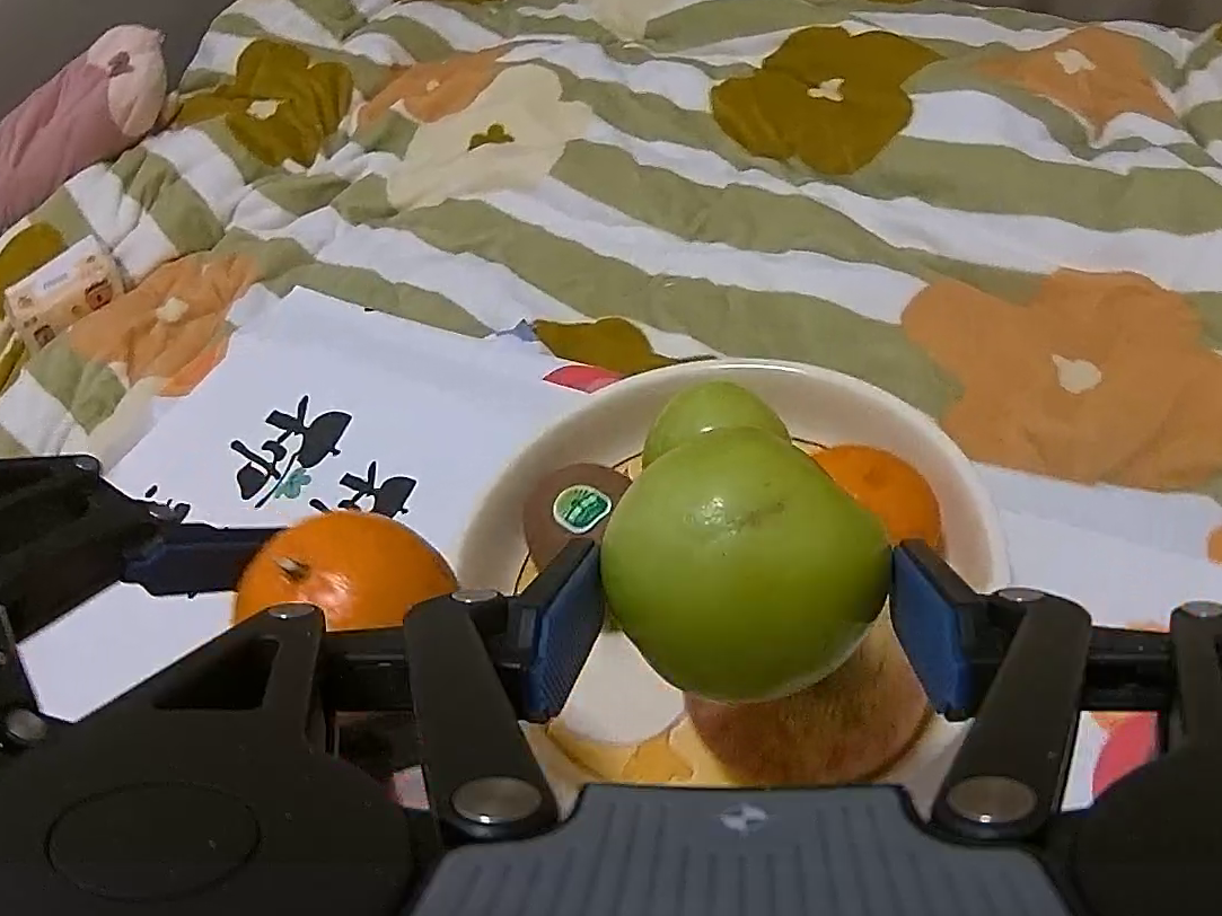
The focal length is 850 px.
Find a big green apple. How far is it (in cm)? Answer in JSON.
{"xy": [746, 566], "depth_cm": 12.6}
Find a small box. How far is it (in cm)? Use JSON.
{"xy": [69, 288], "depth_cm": 76.0}
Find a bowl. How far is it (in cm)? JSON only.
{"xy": [972, 487], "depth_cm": 29.3}
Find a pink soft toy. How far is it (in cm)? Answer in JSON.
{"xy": [69, 124], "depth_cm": 85.6}
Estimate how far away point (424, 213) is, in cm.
88.8
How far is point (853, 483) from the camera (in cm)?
28.3
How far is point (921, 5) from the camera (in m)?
1.134
